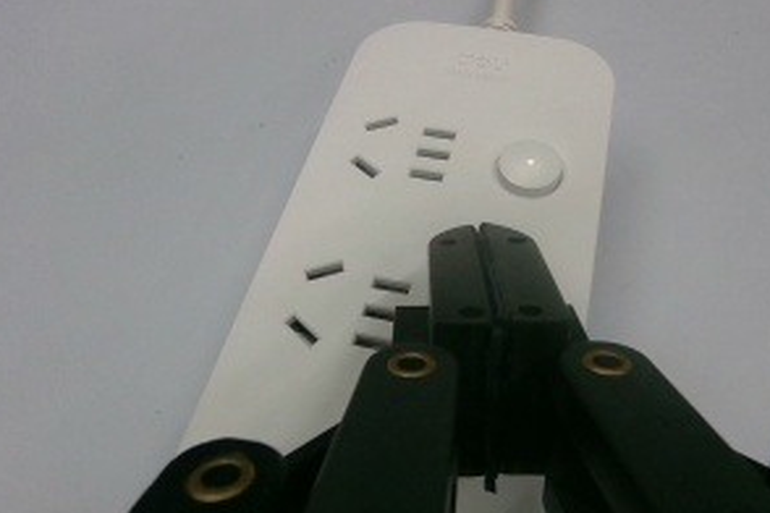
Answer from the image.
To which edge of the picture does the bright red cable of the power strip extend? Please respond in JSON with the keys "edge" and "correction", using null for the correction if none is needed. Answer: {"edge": "top", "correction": "The cable is white or off-white, not bright red."}
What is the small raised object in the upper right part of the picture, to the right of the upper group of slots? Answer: It is a round white button.
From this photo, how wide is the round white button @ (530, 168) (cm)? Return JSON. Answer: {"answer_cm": 1.6}
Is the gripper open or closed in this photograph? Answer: The gripper is closed, with its two fingertips brought together.
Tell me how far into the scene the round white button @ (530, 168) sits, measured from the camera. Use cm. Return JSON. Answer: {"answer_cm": 13.0}
